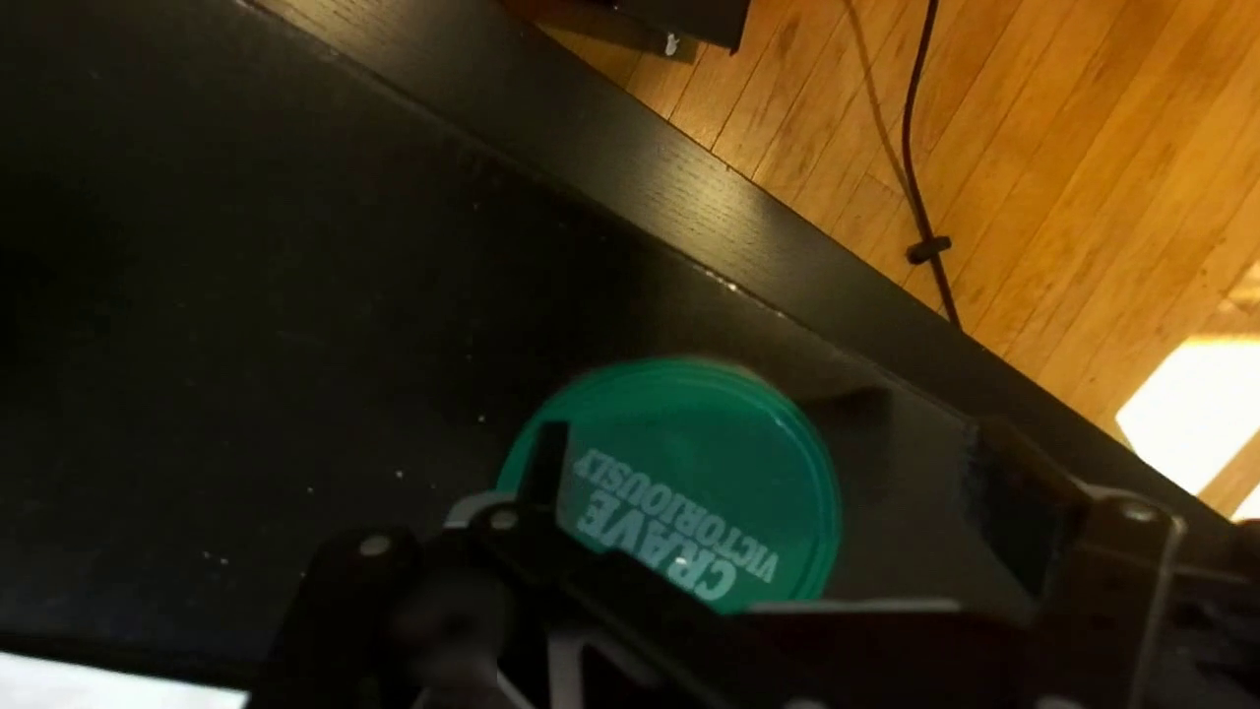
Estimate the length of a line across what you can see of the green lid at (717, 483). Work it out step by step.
Actual span ≈ 8.3 cm
Opposite edges: (548, 401), (839, 543)
Apparent span = √((839 − 548)² + (543 − 401)²) = 324 px
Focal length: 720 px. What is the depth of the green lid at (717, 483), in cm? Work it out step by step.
Distance from the camera = focal length × actual span / apparent span = 720 × 8.3 / 324 = 18.4 cm
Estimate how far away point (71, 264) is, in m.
0.154
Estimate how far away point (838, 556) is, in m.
0.196
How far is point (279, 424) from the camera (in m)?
0.168
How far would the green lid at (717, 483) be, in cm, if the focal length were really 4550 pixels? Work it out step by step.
Distance from the camera = focal length × actual span / apparent span = 4550 × 8.3 / 324 = 116.6 cm
